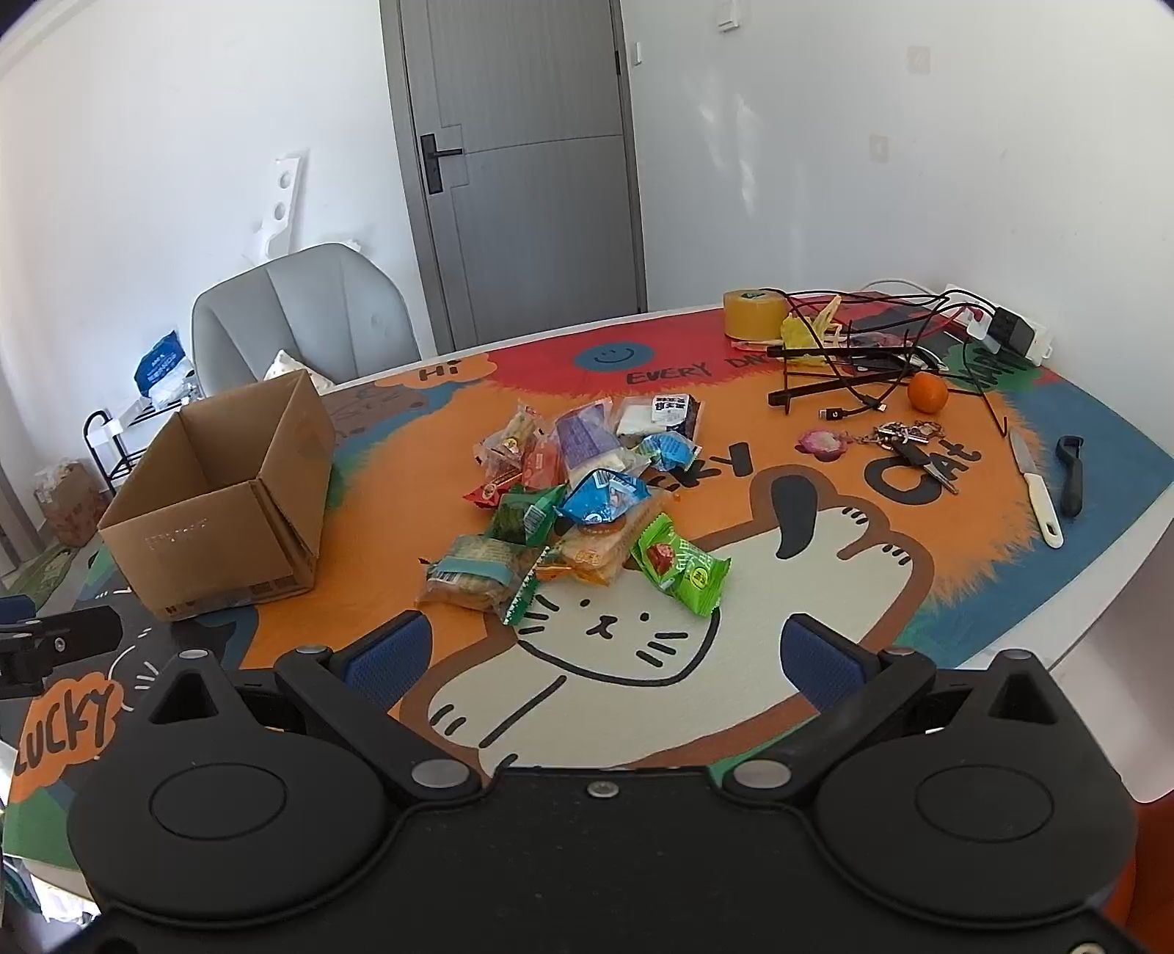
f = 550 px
Stretching a string straight from the camera to each, which of the black peeler near <1071, 478> or the yellow tape roll near <748, 312> needs less string?
Answer:
The black peeler.
Horizontally speaking, is the green packet near <678, 565> between the black peeler near <1071, 478> and the left edge of the image?
Answer:
Yes.
If a wiper moved rightward across the whole photo, which would it pass later, the yellow tape roll near <748, 312> or the knife near <1035, 483>?
Answer:
The knife.
If you cut out the knife near <1035, 483> and the yellow tape roll near <748, 312> and pasted them in a row keeping their left-to-right order, which would be leftmost, the knife near <1035, 483> or the yellow tape roll near <748, 312>?
Answer:
The yellow tape roll.
